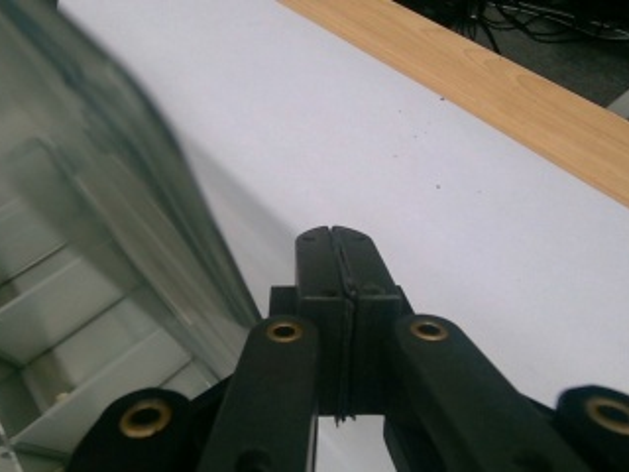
- How far is the spot at <478, 321> from where the picture was taken, in cm? No need to be exact.
- About 20 centimetres.
- How far is the spot at <401, 58> from where the picture was taken, in cm? No need to be exact.
- About 34 centimetres.
- How far is the spot at <354, 305> from where the picture was taken, in cm? No need to be exact.
- About 8 centimetres.
- How far is the spot at <549, 392> from where the picture was taken, in cm? No need to be exact.
- About 19 centimetres.
- How far is the spot at <2, 421> from where the picture was taken, in cm? No need to be exact.
- About 14 centimetres.
- How far is the spot at <567, 26> from where the picture was taken, in cm? No need to be exact.
- About 152 centimetres.
- I need to know if the spot at <586, 63> is closer than 78 centimetres to the camera. (yes/no)
- No.
- What distance separates the spot at <2, 421> from the spot at <401, 58>, in cm? No need to be exact.
- About 34 centimetres.
